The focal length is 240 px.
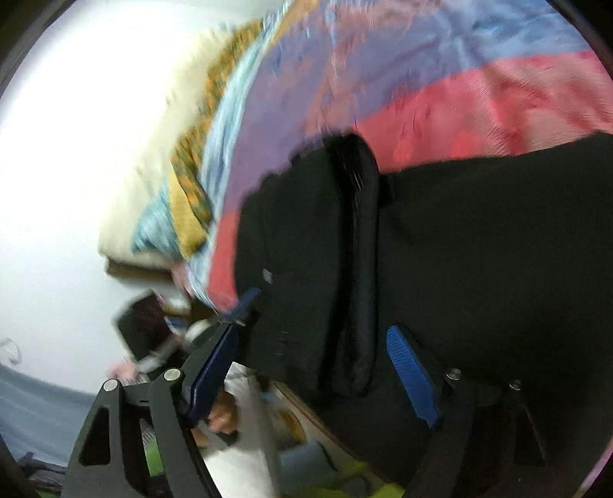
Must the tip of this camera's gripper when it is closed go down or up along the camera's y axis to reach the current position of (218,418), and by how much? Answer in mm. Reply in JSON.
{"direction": "down", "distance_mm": 136}

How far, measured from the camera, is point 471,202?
0.096 meters

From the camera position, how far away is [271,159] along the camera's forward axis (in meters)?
0.369

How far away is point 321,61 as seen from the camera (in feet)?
0.930

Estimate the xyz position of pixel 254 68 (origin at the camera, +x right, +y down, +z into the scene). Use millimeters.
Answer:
(-219, -762, 673)

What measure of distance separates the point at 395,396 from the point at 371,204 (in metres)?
0.115

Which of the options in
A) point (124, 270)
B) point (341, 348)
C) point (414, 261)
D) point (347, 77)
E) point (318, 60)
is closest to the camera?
point (414, 261)

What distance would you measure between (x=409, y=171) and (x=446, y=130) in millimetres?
43

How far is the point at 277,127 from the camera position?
0.373m

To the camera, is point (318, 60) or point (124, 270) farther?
point (124, 270)

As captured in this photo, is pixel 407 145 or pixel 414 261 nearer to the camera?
pixel 414 261

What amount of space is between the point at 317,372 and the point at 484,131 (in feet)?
0.604

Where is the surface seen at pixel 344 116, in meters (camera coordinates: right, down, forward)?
(0.038, -0.160, 0.220)

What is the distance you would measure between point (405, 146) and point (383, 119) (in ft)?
0.150

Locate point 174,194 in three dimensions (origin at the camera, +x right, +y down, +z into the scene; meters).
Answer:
(-0.485, -0.246, 0.719)

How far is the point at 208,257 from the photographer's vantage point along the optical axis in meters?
0.637

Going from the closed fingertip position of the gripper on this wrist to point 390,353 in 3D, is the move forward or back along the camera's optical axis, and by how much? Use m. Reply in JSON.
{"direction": "back", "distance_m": 0.020}

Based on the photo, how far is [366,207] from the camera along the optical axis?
0.140 meters

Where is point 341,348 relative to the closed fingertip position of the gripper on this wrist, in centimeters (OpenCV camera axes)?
(1.9, 1.8, 1.4)

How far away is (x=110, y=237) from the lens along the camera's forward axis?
818mm

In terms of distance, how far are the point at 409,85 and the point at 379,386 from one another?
0.763 ft

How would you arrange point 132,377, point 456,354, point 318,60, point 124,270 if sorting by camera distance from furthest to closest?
point 124,270, point 132,377, point 318,60, point 456,354

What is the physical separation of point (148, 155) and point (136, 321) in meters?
1.092

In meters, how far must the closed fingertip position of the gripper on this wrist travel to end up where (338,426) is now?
0.088

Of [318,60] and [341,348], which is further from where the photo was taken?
[318,60]

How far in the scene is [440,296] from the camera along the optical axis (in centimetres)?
10.4

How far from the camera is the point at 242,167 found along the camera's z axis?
0.502m
